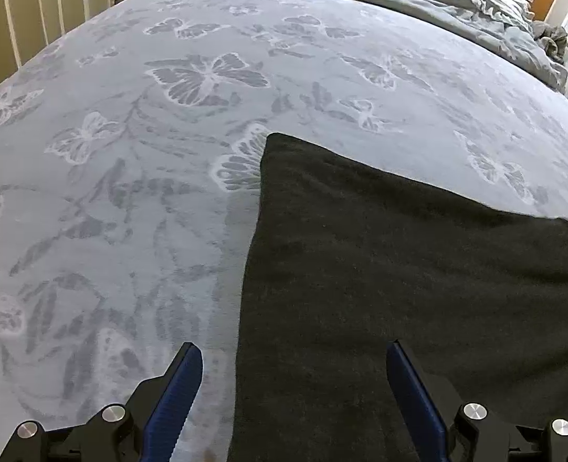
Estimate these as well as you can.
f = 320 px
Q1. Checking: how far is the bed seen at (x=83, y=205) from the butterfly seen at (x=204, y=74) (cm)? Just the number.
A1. 20.7

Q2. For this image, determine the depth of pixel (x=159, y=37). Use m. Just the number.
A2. 0.395

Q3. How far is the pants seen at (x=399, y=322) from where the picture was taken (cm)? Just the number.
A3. 16.1

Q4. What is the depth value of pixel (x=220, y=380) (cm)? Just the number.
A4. 14.5

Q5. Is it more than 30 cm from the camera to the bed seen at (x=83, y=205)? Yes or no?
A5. no

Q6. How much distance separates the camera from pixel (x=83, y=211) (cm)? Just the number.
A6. 19.0

